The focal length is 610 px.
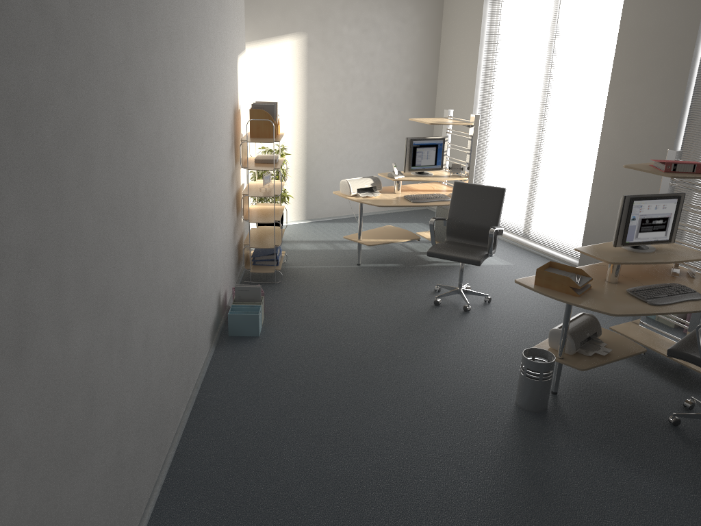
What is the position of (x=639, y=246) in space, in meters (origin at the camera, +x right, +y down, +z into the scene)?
(2.12, -0.12, 4.45)

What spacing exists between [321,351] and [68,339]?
2.73 metres

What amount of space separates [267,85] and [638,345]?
16.2 ft

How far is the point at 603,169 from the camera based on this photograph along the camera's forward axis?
20.0 ft

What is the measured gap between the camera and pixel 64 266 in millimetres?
2037

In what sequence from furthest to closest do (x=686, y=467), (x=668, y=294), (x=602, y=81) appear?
(x=602, y=81)
(x=668, y=294)
(x=686, y=467)

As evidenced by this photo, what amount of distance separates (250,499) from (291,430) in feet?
2.04

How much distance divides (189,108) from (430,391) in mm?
2447

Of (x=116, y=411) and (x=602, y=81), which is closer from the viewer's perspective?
(x=116, y=411)

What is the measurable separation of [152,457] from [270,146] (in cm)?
493

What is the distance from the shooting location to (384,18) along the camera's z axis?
761cm

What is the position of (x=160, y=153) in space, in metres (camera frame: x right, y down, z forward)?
(-0.99, -0.57, 3.15)

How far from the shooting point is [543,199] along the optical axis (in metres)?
6.95

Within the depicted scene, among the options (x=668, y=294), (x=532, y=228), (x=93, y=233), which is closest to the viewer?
(x=93, y=233)

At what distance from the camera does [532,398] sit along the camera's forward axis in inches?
156

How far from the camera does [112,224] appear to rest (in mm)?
2480

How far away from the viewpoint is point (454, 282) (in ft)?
20.1

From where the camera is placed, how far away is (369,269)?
21.0 feet

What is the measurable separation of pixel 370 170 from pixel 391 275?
241cm

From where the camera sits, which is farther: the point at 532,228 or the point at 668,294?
the point at 532,228

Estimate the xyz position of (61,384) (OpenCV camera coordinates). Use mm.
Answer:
(-968, 408, 2036)

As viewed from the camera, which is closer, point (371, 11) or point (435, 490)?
point (435, 490)

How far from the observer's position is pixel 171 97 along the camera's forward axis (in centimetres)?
334
